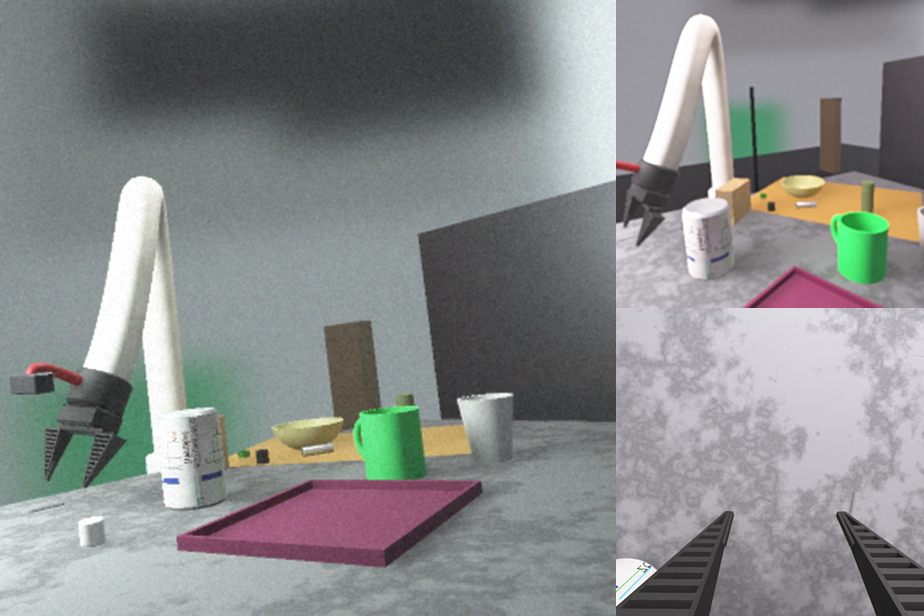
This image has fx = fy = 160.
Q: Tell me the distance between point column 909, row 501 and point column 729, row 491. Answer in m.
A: 0.183
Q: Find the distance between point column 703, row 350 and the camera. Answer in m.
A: 0.144
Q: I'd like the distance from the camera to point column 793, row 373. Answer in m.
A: 0.150
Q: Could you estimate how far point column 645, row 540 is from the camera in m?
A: 0.146
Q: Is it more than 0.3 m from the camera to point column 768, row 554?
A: no
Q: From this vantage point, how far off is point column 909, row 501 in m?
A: 0.162
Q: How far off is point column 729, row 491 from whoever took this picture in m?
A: 0.150
